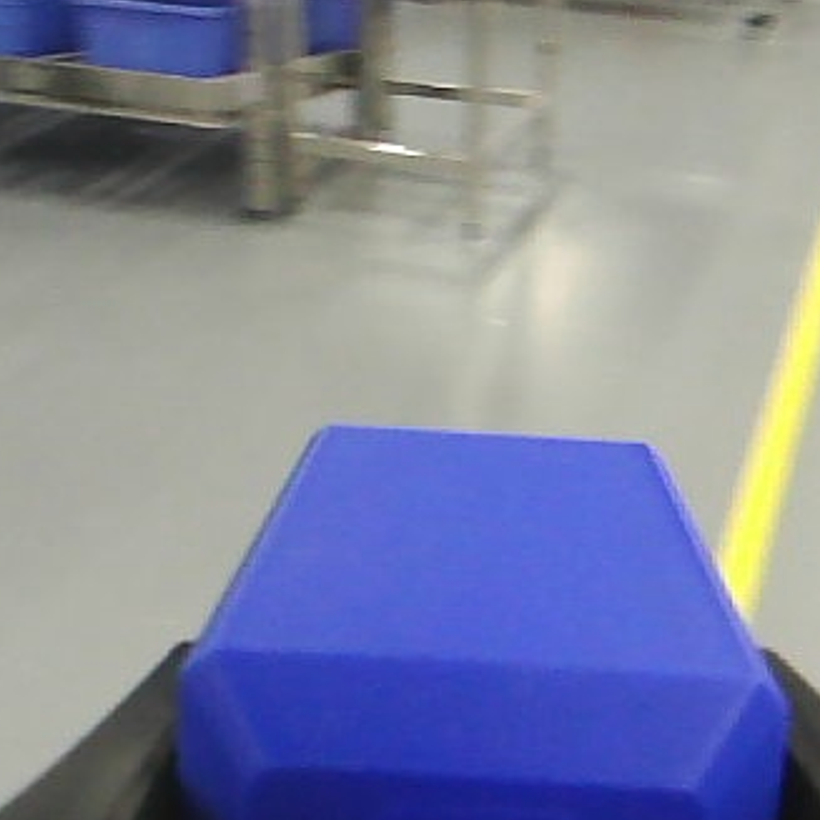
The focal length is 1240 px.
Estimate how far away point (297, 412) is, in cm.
219.1
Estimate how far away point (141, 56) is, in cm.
277.6
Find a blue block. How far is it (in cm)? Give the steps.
Location: (477, 685)
Edge pixels: (181, 748), (783, 748)
Size in the image = 783 - 181 = 602 px
True size ≈ 4.5 cm
Distance = focal length * true size / size in the image = 1240 * 4.5 / 602 = 9.3 cm
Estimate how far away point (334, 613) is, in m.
0.100
